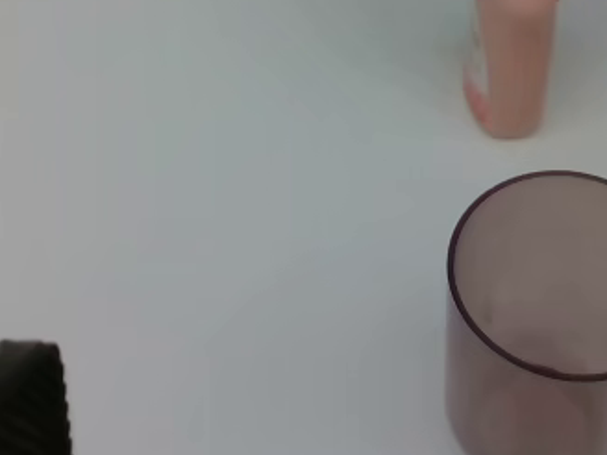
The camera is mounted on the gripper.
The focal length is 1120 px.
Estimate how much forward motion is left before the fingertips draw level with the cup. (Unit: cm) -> 21.5
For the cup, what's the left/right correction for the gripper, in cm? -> right by 5.9
